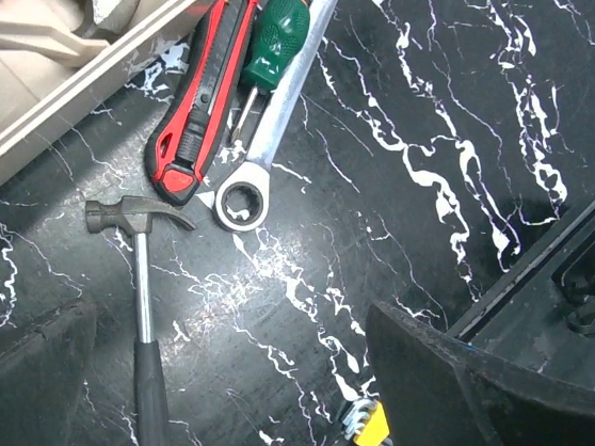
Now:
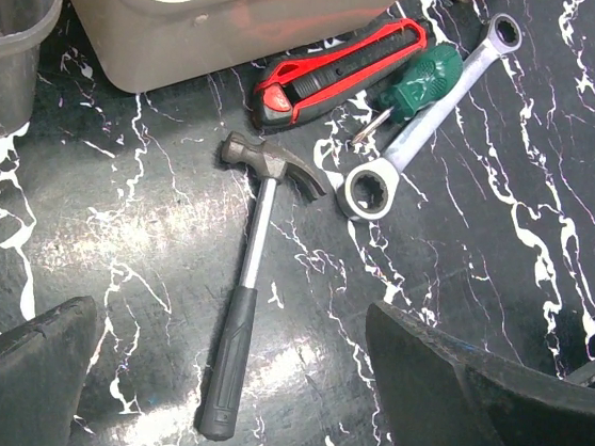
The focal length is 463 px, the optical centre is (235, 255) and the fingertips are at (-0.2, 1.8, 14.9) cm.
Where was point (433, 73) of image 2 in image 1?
[280, 35]
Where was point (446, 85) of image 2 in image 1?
[297, 42]
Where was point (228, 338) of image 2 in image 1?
[142, 392]
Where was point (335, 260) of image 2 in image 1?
[229, 278]
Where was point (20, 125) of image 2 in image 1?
out of view
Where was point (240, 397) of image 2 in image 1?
[171, 430]
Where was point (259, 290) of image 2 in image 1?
[160, 339]
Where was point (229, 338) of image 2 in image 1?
[144, 392]
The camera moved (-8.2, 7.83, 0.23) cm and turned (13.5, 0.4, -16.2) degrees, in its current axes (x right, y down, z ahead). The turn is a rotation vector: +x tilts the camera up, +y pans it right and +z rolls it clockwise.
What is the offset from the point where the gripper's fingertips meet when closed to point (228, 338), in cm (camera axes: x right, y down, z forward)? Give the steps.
Same point in image 1: (142, 392)
Lens distortion: small
Without the rotation = (142, 392) rotated by (-13.5, -0.4, 16.2) degrees = (75, 484)
Parallax in x = 75 − 228 = -153 px
Pixels from centre = 75 − 235 = -160 px
Depth = (focal length × move right − pixels from centre × move ahead) / parallax = (463 × (-8.2) − (-160) × 0.23) / (-153) = (-3796.6 − (-36.8)) / (-153) = -3759.8 / (-153) = 24.6 cm
Right of the camera = (x − centre x) × depth / focal length = (228 − 235) × 24.6 / 463 = -0.4 cm
Down from the camera = (y − centre y) × depth / focal length = (338 − 255) × 24.6 / 463 = 4.4 cm
Offset = (right, down, depth) − fingertips = (-0.4, 4.4, 24.6) − (-0.2, 1.8, 14.9) = (-0.2, 2.6, 9.7) cm
Is that point where the fingertips would close? no
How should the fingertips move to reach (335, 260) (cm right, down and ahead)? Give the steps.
Same point in image 1: (229, 278)
Lens distortion: small
Without the rotation = (229, 278) rotated by (-13.5, -0.4, 16.2) degrees = (203, 386)
Parallax in x = 203 − 335 = -132 px
Pixels from centre = 203 − 235 = -32 px
Depth = (focal length × move right − pixels from centre × move ahead) / parallax = (463 × (-8.2) − (-32) × 0.23) / (-132) = (-3796.6 − (-7.36)) / (-132) = -3789.24 / (-132) = 28.7 cm
Right of the camera = (x − centre x) × depth / focal length = (335 − 235) × 28.7 / 463 = 6.2 cm
Down from the camera = (y − centre y) × depth / focal length = (260 − 255) × 28.7 / 463 = 0.3 cm
Offset = (right, down, depth) − fingertips = (6.2, 0.3, 28.7) − (-0.2, 1.8, 14.9) = (6.4, -1.5, 13.8) cm
Is that point where the fingertips would close? no
